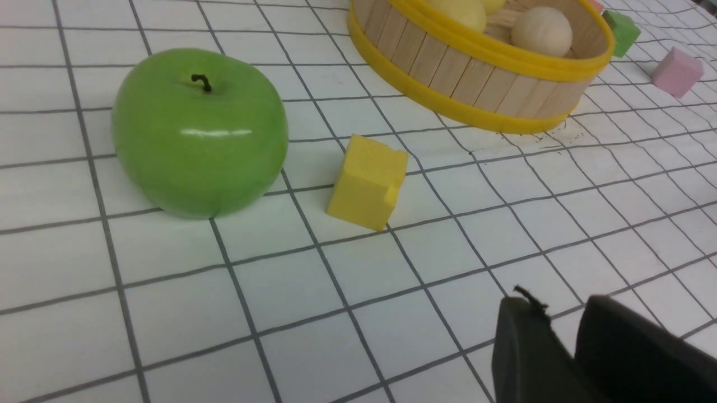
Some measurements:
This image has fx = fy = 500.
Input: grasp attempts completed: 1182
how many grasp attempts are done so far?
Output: 1182 grasp attempts have been completed.
Input: Please determine how far apart the green apple at pixel (199, 132) and the surface at (568, 183) are.
Output: Approx. 280 millimeters
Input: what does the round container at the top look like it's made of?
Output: Light wood or woven strips with yellow trim
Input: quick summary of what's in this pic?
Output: A green toy apple and a yellow block sit on a white surface with a dark grid pattern, with a yellow-rimmed container of round objects behind them and dark gripper fingers at the lower right.
